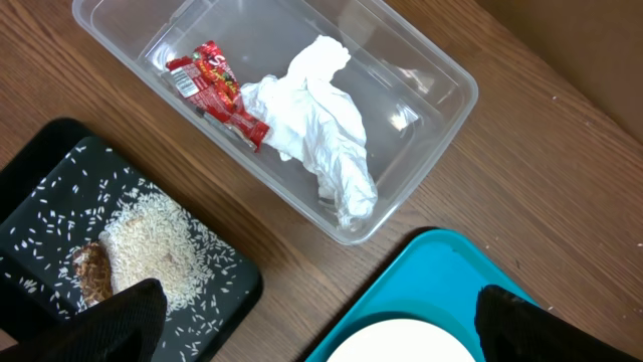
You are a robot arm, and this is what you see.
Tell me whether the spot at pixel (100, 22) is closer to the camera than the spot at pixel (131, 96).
yes

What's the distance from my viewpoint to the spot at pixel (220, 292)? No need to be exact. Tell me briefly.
348 millimeters from the camera.

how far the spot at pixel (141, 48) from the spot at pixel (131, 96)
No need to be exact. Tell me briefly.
Roughly 54 millimeters.

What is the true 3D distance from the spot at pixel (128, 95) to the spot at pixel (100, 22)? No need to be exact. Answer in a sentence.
It's about 93 millimeters.

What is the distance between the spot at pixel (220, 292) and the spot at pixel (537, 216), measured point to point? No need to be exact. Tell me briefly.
roughly 379 millimeters

